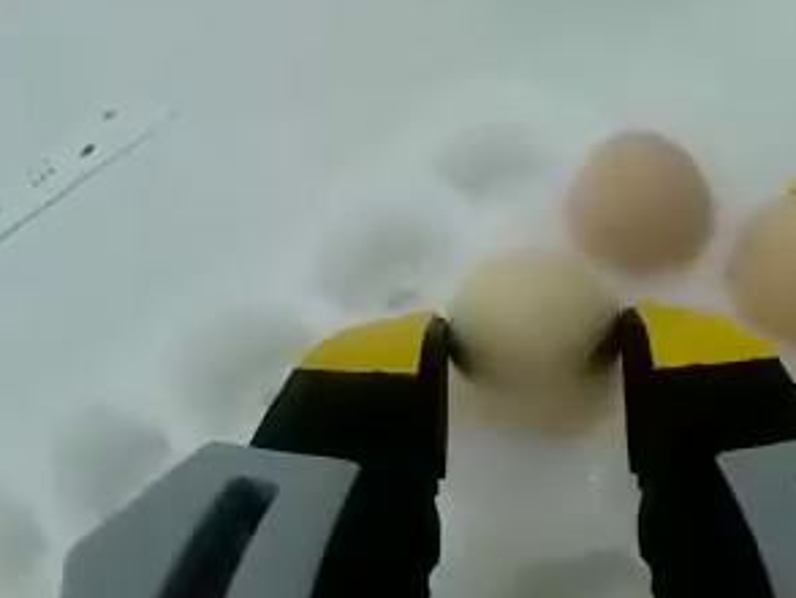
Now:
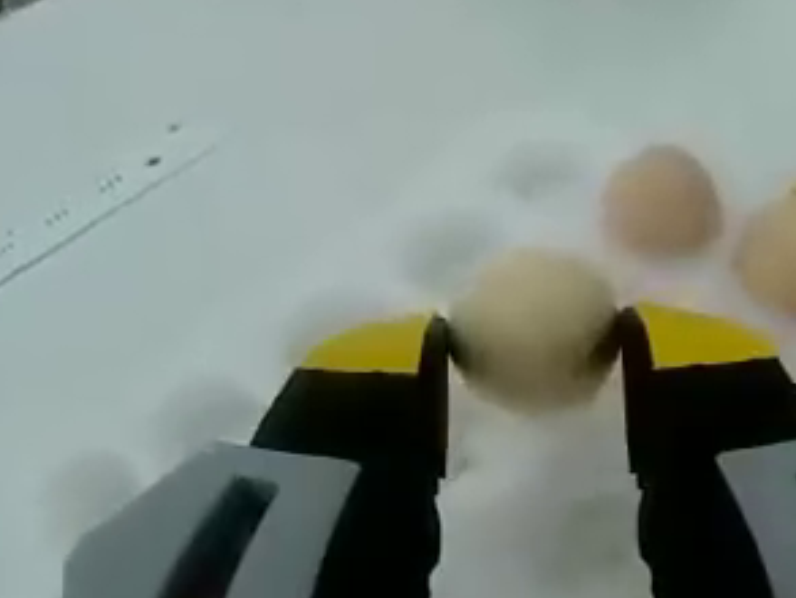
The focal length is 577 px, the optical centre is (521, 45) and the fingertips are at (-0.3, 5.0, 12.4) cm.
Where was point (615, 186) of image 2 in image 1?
[591, 176]
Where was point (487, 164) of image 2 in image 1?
[450, 145]
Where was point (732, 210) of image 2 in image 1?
[725, 209]
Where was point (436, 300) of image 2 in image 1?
[413, 297]
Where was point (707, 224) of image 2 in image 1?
[698, 224]
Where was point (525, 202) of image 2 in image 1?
[490, 190]
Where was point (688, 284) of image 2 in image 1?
[680, 292]
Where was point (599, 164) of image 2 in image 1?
[572, 148]
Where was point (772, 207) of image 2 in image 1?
[771, 207]
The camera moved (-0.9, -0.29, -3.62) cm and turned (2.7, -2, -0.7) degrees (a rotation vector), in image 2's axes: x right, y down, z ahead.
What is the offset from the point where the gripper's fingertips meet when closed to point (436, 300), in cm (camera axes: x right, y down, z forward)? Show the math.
Match in image 1: (413, 297)
Lens distortion: too large to triangulate
Depth ≈ 17.2 cm
Right of the camera ≈ -2.7 cm
Down from the camera ≈ 8.2 cm
From the fingertips = (right, down, depth) - fingertips = (-2.7, 8.2, 17.2) - (-0.3, 5.0, 12.4) = (-2.4, 3.2, 4.8) cm
Between the fingers? no
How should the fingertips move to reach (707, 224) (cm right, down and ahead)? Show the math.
Match in image 1: (698, 224)
Lens distortion: significant, but it mostly cancels in the depth
Corrected for the turn = (698, 224) rotated by (-2.7, 2, 0.7) degrees = (721, 259)
Parallax in y = 259 - 224 = 35 px
Pixels from centre = 259 - 45 = 214 px
Depth = (focal length * move down - pixels from centre * move ahead) / parallax = (577 * (-0.29) - 214 * (-3.62)) / 35 = (-167.33 - (-774.68)) / 35 = 607.35 / 35 = 17.4 cm
Right of the camera ≈ 6.1 cm
Down from the camera ≈ 5.8 cm
From the fingertips = (right, down, depth) - fingertips = (6.1, 5.8, 17.4) - (-0.3, 5.0, 12.4) = (6.4, 0.8, 5.0) cm
Between the fingers? no
